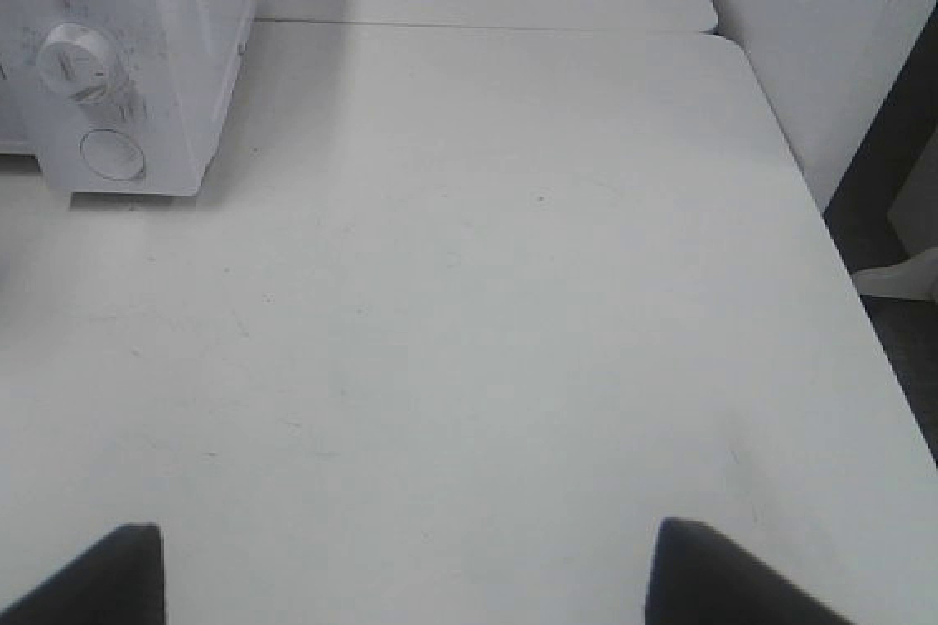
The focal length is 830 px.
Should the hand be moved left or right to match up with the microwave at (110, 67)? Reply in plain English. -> The microwave at (110, 67) lies to the gripper's left.
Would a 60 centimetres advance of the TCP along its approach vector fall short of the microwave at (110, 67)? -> no
